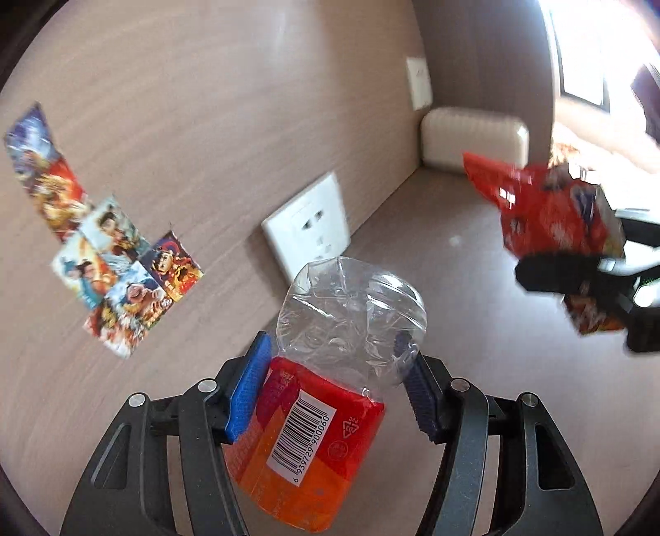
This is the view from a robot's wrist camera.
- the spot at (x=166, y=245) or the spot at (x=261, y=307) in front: The spot at (x=166, y=245)
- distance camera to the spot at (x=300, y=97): 16.4 centimetres
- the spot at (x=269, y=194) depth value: 17.9 centimetres
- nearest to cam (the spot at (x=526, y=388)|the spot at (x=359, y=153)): The spot at (x=526, y=388)
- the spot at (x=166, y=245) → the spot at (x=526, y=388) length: 25.3 centimetres
